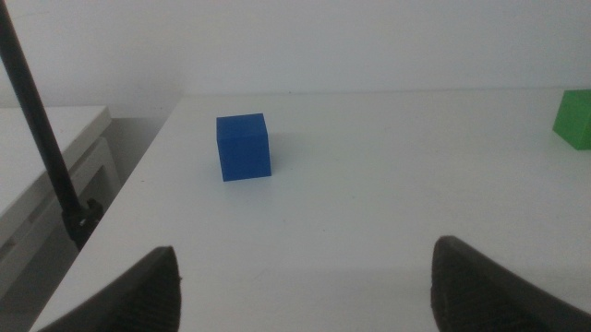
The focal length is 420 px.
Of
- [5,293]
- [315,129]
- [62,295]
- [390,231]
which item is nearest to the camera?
[62,295]

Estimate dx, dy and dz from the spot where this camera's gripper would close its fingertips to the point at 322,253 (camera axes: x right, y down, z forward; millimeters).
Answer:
(19, 42, 231)

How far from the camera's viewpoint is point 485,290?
0.089 meters

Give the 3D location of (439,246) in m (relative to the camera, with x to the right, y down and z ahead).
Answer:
(0.038, 0.021, 0.112)

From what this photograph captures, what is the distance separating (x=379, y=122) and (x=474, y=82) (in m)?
0.182

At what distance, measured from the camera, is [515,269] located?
0.322m

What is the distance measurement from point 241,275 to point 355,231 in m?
0.108

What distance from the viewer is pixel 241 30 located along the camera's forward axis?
1.987 ft

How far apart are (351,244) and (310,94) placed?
1.141 ft

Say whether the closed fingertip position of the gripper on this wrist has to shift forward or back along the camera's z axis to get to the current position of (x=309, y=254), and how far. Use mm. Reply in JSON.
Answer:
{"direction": "forward", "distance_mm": 230}

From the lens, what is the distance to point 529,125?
1.734ft

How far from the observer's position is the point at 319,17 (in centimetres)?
59.1

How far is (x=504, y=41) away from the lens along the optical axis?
59.4 cm

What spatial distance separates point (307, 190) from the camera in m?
0.431

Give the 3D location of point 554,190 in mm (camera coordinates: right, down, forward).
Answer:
(253, 24, 409)

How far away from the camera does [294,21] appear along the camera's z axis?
595 mm

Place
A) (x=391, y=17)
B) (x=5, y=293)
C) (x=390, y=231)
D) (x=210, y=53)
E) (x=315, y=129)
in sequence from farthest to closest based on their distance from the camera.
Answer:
(x=210, y=53) → (x=391, y=17) → (x=315, y=129) → (x=5, y=293) → (x=390, y=231)

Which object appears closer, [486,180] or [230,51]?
[486,180]

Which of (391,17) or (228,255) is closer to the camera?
(228,255)

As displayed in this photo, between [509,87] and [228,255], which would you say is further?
[509,87]

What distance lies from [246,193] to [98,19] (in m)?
0.374

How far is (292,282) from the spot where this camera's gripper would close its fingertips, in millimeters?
213

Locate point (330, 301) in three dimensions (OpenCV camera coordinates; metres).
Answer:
(0.026, 0.099, 0.306)

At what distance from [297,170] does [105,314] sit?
0.388m

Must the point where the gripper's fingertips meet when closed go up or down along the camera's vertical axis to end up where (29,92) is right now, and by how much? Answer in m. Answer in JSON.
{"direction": "up", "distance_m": 0.105}

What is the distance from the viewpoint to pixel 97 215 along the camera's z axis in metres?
0.497

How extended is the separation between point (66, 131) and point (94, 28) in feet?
0.544
